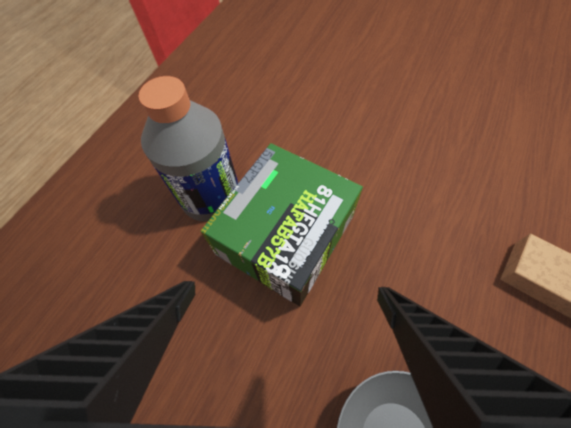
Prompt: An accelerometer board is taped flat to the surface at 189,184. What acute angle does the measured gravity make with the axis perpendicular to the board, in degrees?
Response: 90 deg

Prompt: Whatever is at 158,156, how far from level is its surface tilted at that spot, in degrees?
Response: 56 deg

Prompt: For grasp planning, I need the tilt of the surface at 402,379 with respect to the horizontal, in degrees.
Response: 57 deg

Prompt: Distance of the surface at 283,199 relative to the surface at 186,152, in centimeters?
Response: 8.2 centimetres

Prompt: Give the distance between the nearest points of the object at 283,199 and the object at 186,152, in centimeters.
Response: 1.4 centimetres

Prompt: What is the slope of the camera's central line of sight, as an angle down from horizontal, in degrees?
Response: 63 deg

